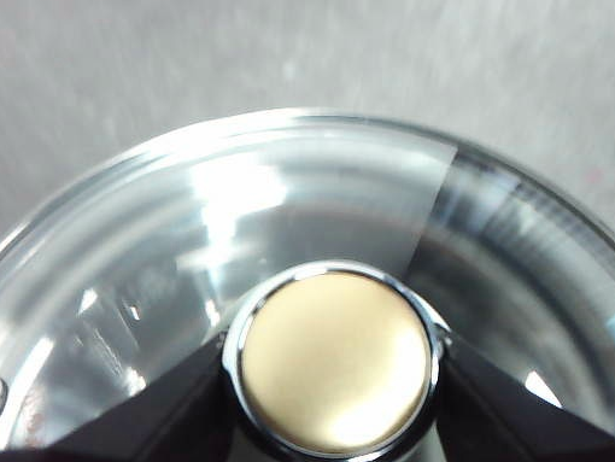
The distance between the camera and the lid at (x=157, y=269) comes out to 19.8 cm.
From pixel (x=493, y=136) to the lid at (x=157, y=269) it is 33.1 cm.
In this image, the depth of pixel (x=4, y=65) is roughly 48.4 cm.
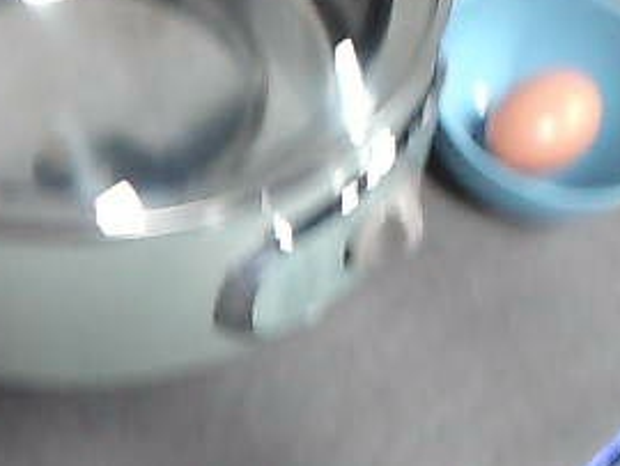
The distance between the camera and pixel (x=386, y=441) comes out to 40.9 cm.
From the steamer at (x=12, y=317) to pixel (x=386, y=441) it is 15.6 cm.
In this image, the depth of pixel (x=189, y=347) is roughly 35.0 cm.
